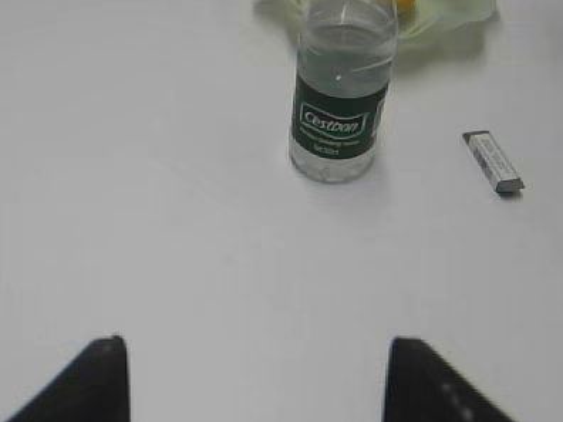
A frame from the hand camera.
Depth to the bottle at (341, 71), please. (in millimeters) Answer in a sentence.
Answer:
The distance between the lens and the bottle at (341, 71) is 410 millimeters.
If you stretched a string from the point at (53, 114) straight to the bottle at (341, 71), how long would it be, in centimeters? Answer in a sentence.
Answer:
The direct distance between the point at (53, 114) and the bottle at (341, 71) works out to 22.4 centimeters.
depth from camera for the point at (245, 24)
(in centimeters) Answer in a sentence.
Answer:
The z-distance from the camera to the point at (245, 24) is 59.5 centimeters.
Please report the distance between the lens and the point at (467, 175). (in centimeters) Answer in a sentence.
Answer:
The distance between the lens and the point at (467, 175) is 49.5 centimeters.
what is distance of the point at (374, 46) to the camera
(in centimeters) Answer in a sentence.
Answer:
The range from the camera to the point at (374, 46) is 40.2 centimeters.
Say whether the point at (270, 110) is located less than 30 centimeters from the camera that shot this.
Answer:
No.
